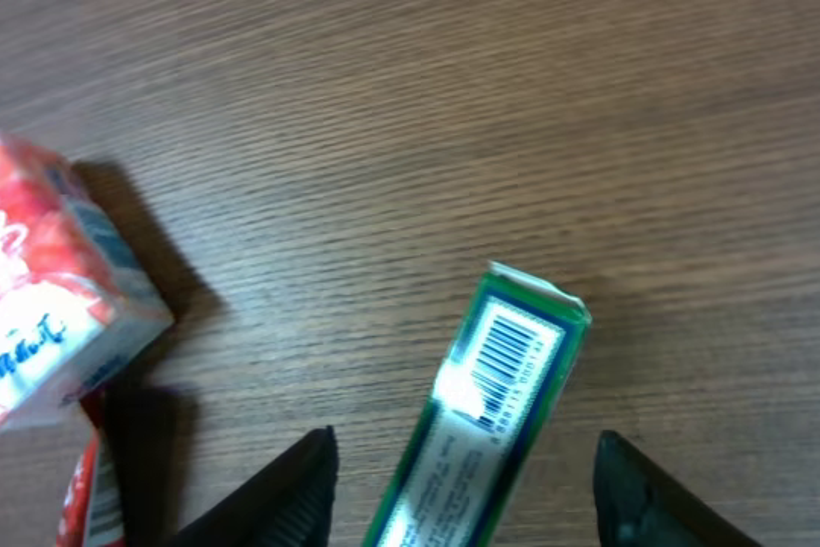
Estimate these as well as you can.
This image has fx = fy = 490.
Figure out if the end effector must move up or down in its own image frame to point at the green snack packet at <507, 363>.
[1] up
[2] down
[1]

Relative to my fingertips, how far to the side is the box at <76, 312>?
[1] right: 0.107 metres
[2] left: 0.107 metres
[2]

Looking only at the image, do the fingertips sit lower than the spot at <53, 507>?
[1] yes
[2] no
[2]

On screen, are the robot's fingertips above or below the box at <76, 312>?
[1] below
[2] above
[1]

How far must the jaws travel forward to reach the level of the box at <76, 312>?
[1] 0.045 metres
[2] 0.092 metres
[1]

